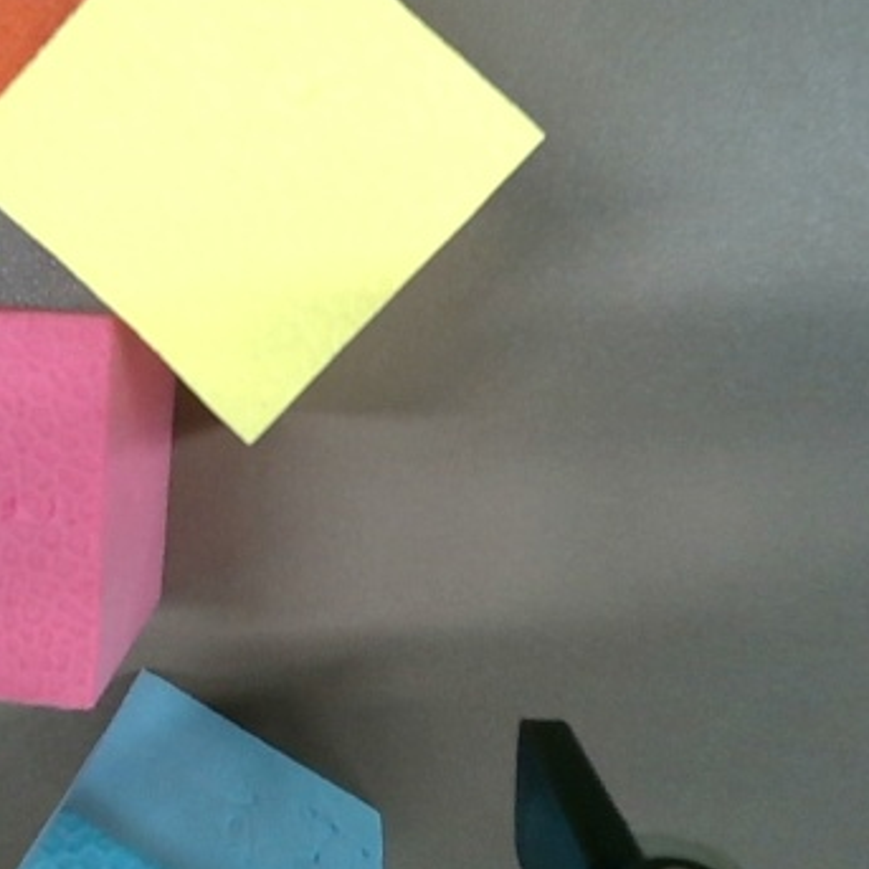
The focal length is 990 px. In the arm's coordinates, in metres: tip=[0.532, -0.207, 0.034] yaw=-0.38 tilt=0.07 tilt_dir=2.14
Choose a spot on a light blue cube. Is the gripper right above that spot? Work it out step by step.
Light blue cube: pixel (196, 860)
Where the gripper would land: (251, 689)
Offset right in the picture ≈ -0.004 m
Offset up in the picture ≈ -0.009 m
Picture right, in the arm's axes = (cos(yaw), sin(yaw)) = (cos(-0.38), sin(-0.38)) = (0.929, -0.371)
Picture up, in the arm's axes = (-sin(yaw), cos(yaw)) = (0.371, 0.929)
Move = offset right × picture right + offset up × picture up = -0.004 × (0.929, -0.371) + (-0.009) × (0.371, 0.929) = (-0.007, -0.007) m
Target = tip + move = (0.532, -0.207) + (-0.007, -0.007) = (0.525, -0.214) m
Distance to move = √((-0.007)² + (-0.007)²) = 0.010 m
Lined up (within 0.02 m)? 0.010 < 0.02, so yes
